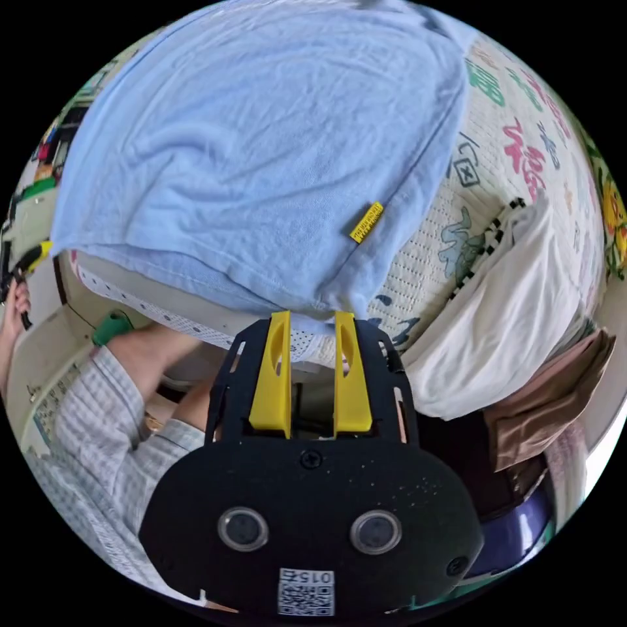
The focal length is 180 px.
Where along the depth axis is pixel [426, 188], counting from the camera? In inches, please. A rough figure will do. I'd say 6 in.
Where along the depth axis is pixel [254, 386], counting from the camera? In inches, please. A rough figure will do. I'd say 3 in.
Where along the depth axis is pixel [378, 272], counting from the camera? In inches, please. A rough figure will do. I'd say 7 in.
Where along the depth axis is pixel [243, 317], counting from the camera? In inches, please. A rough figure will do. I'd say 9 in.
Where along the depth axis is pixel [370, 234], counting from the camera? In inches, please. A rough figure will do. I'd say 7 in.
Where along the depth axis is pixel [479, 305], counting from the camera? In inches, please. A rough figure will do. I'd say 7 in.
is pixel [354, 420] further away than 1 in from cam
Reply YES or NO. YES
